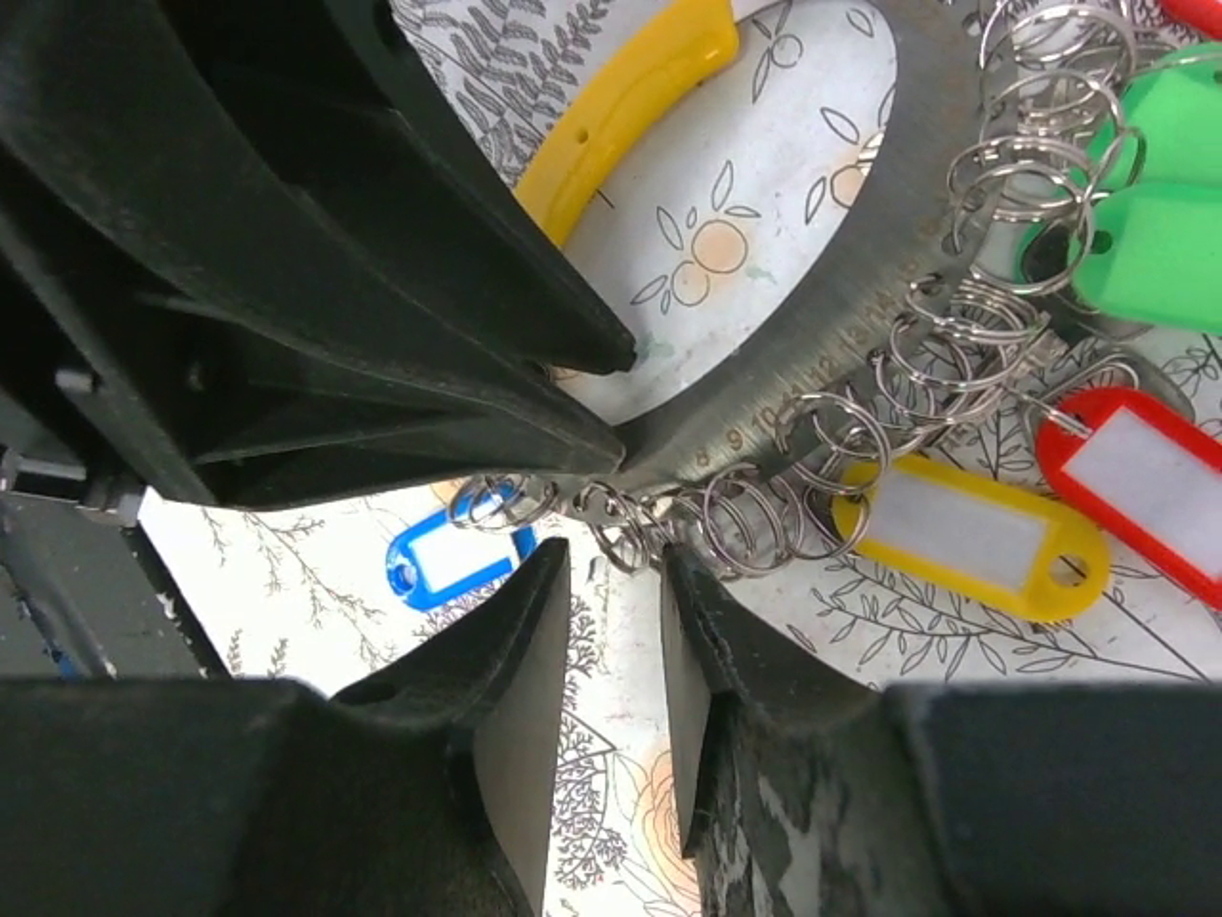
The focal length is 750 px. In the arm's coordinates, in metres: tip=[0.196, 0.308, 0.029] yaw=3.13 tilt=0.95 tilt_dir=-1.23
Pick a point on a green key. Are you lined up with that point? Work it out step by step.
Green key: pixel (1152, 268)
Going straight down, the gripper lands at: (657, 548)
Error right in the picture ≈ 0.091 m
Error up in the picture ≈ 0.050 m
Picture right, in the arm's axes = (cos(yaw), sin(yaw)) = (cos(3.13), sin(3.13)) = (-1.000, 0.012)
Picture up, in the arm's axes = (-sin(yaw), cos(yaw)) = (-0.012, -1.000)
Move = error right * picture right + error up * picture up = 0.091 * (-1.000, 0.012) + 0.050 * (-0.012, -1.000) = (-0.092, -0.049) m
Goal = tip + move = (0.196, 0.308) + (-0.092, -0.049) = (0.104, 0.259) m
Distance to move = sqrt((-0.092)^2 + (-0.049)^2) = 0.104 m
Lined up (within 0.02 m)? 0.104 >= 0.02, so no
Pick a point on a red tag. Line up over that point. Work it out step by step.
Red tag: pixel (1142, 476)
Going straight down, the gripper lands at: (657, 548)
Error right in the picture ≈ 0.092 m
Error up in the picture ≈ 0.017 m
Picture right, in the arm's axes = (cos(yaw), sin(yaw)) = (cos(3.13), sin(3.13)) = (-1.000, 0.012)
Picture up, in the arm's axes = (-sin(yaw), cos(yaw)) = (-0.012, -1.000)
Move = error right * picture right + error up * picture up = 0.092 * (-1.000, 0.012) + 0.017 * (-0.012, -1.000) = (-0.092, -0.016) m
Goal = tip + move = (0.196, 0.308) + (-0.092, -0.016) = (0.104, 0.292) m
Distance to move = sqrt((-0.092)^2 + (-0.016)^2) = 0.093 m
Lined up before the move (within 0.02 m)? 0.093 >= 0.02, so no
